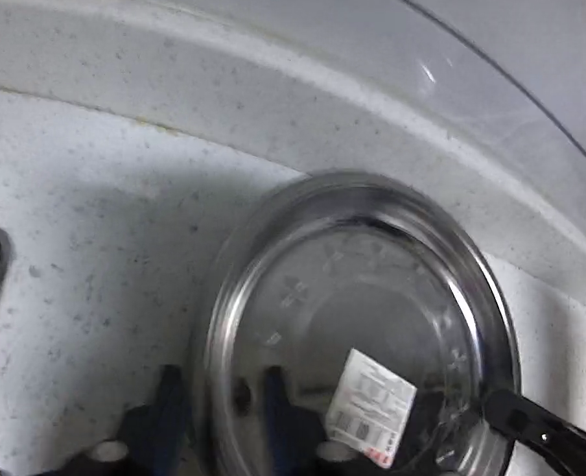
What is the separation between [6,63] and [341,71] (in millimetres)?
136

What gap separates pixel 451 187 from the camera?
18.6cm

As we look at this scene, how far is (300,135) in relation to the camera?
0.542 ft

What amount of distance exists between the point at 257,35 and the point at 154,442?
133mm

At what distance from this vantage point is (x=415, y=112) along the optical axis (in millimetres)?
159

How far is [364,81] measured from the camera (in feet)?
0.48

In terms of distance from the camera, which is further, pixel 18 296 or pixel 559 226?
pixel 559 226

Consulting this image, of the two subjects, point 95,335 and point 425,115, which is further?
point 425,115

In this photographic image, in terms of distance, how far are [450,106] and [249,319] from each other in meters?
0.12

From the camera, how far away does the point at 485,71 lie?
14.0 cm

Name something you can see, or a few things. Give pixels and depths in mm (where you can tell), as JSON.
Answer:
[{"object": "white barcode label", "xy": [369, 413], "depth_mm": 150}, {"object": "glass splash panel", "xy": [295, 30]}, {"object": "round steel plate", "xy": [360, 355], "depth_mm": 156}]

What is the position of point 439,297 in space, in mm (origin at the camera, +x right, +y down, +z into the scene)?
(71, 27, 181)

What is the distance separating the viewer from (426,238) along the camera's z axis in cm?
17.6

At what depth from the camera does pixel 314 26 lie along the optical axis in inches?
5.15

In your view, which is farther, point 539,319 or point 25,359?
point 539,319

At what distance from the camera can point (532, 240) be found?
0.22m

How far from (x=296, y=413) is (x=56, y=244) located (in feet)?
0.33

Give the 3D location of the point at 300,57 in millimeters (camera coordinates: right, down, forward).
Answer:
(5, -67, 138)
